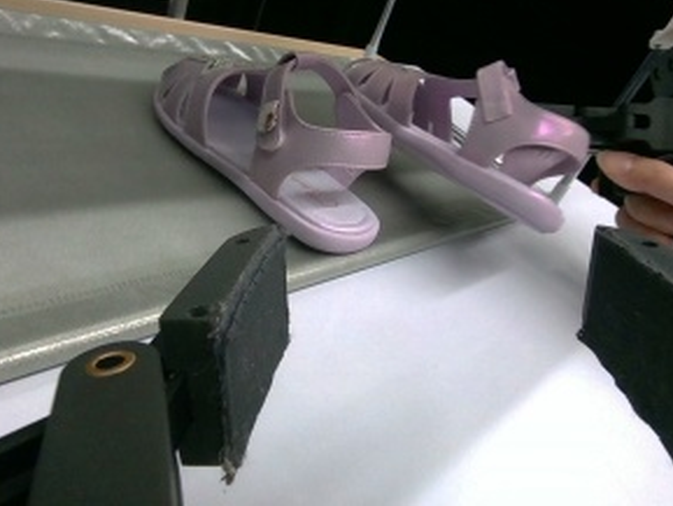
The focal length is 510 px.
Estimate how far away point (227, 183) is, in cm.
27.0
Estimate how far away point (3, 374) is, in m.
0.146
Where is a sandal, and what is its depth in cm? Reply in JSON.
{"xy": [292, 162], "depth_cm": 23.5}
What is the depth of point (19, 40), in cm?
29.7
